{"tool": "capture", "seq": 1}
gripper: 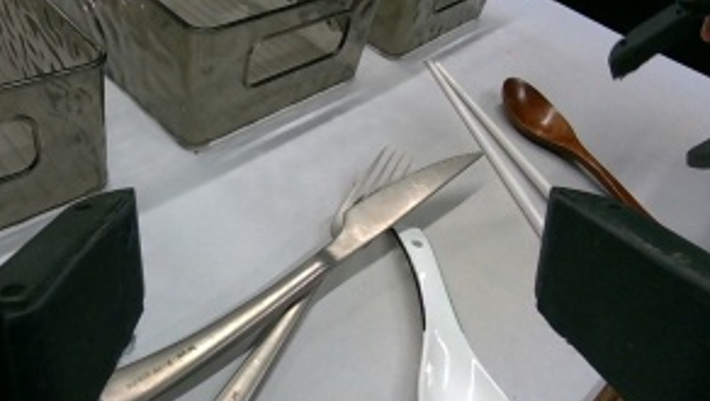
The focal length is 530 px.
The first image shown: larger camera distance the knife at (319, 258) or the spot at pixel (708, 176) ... spot at pixel (708, 176)
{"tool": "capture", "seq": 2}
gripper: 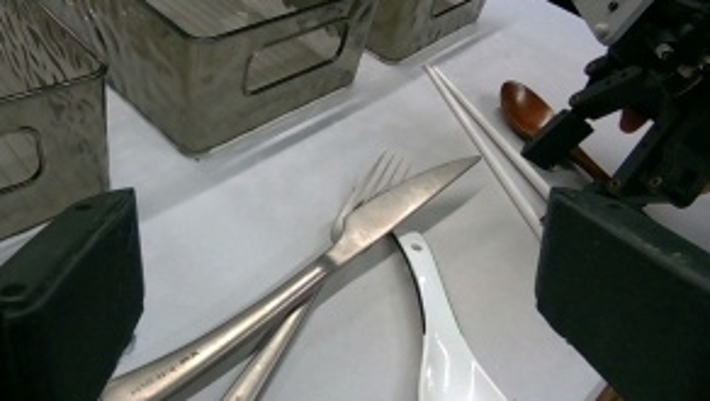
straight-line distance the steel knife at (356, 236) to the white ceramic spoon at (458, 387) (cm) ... 8.2
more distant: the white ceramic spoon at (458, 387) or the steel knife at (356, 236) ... steel knife
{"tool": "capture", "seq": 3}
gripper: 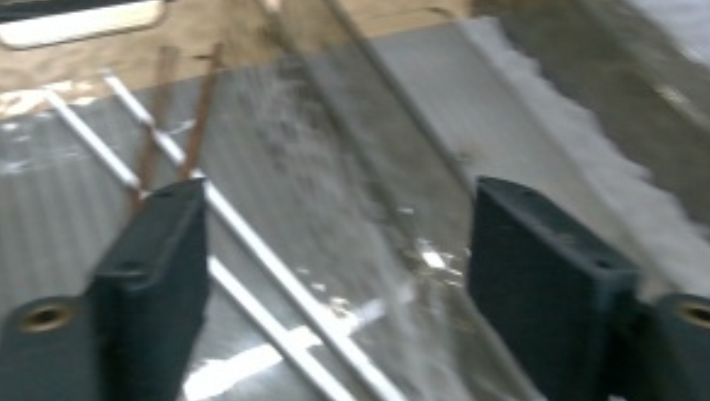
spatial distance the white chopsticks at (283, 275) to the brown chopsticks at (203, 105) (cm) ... 11.4
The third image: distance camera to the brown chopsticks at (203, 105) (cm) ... 29.4
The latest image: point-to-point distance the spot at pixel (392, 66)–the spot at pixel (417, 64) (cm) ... 1.9
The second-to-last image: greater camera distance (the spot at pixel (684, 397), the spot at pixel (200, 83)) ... spot at pixel (200, 83)
